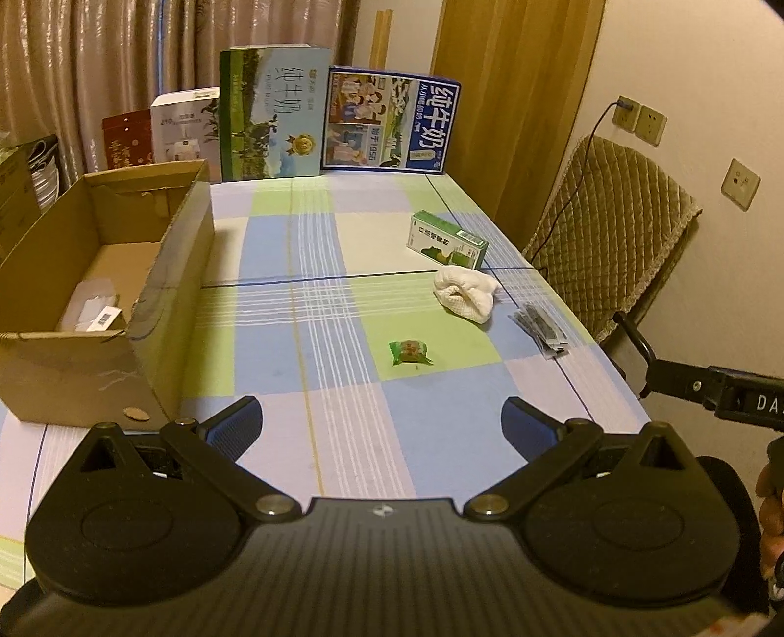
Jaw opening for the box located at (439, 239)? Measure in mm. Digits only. 61
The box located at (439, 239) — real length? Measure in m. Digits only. 0.118
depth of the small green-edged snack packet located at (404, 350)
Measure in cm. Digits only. 39.9
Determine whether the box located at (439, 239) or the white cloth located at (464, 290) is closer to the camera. white cloth
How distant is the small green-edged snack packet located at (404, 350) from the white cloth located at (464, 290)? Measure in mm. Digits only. 109
